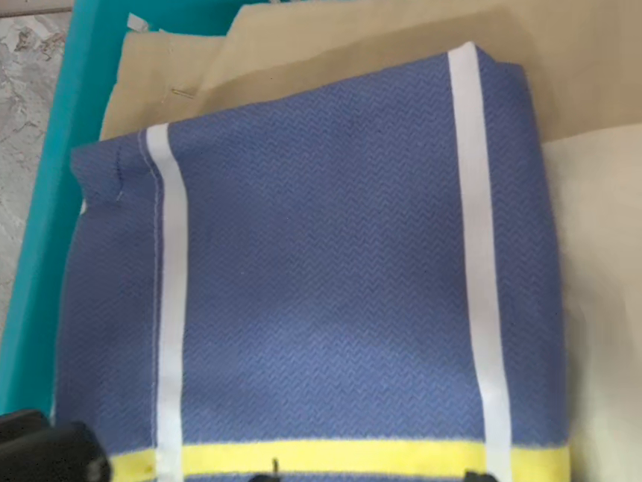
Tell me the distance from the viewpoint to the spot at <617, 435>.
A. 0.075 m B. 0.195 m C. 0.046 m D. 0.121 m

D. 0.121 m

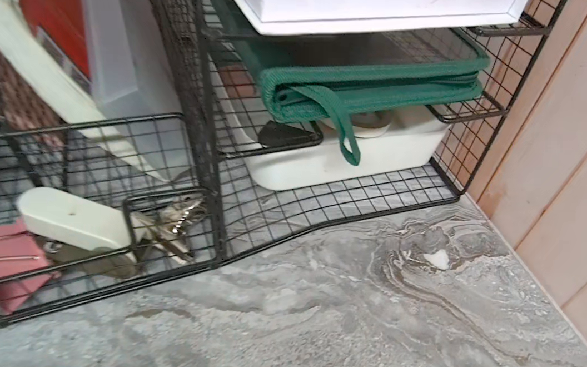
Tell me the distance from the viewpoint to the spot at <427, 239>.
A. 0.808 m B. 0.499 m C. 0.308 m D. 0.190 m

C. 0.308 m

